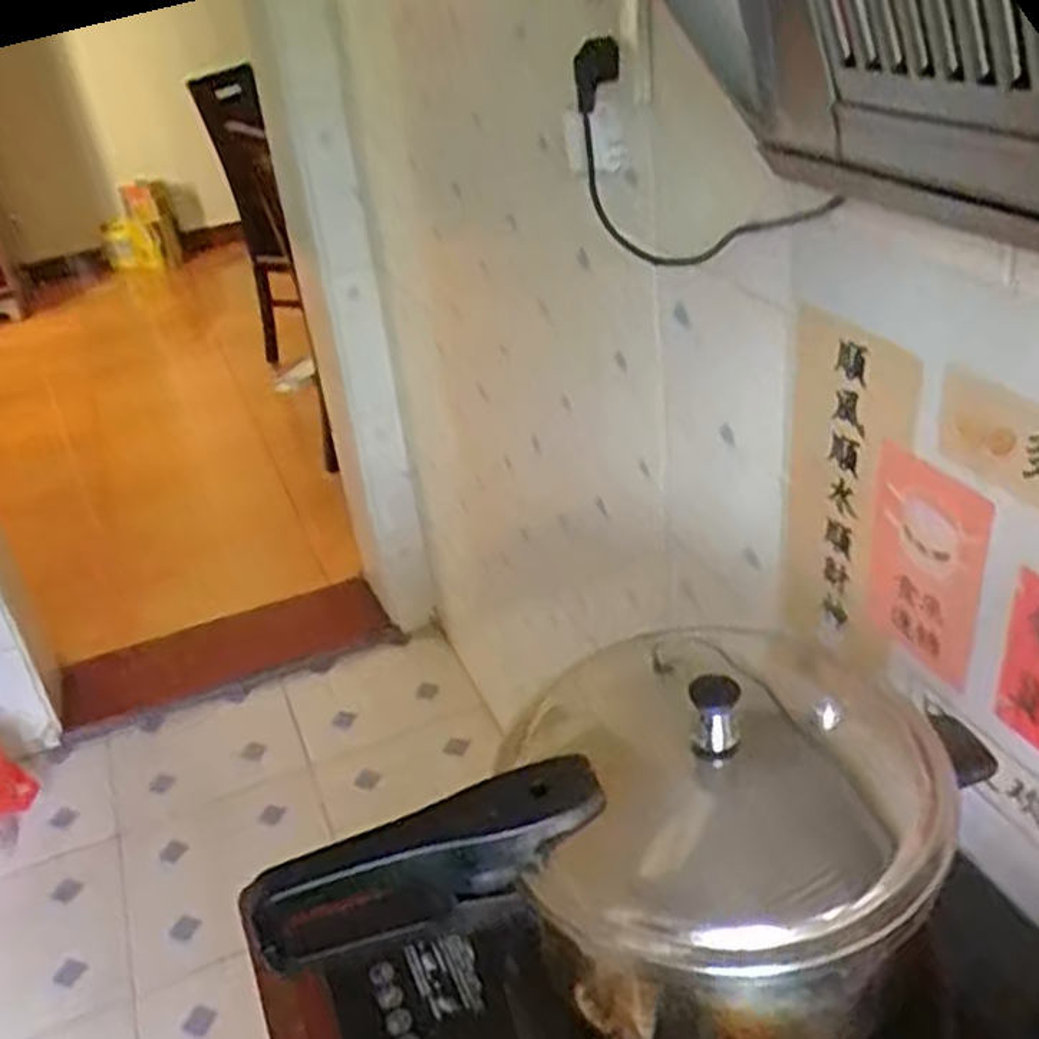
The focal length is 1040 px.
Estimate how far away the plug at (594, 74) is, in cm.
87.5
